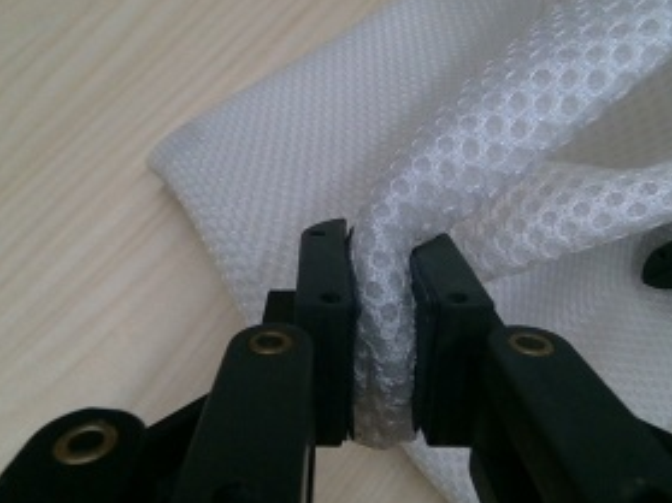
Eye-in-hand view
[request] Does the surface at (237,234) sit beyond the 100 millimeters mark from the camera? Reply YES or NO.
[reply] YES
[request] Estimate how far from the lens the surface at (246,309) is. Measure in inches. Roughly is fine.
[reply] About 7 inches from the camera.
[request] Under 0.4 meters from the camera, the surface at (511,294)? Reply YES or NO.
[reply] YES
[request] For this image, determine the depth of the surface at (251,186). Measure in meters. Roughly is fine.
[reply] Looks like 0.21 meters.
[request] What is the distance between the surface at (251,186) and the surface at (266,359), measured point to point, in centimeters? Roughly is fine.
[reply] It comes to 14 centimeters.
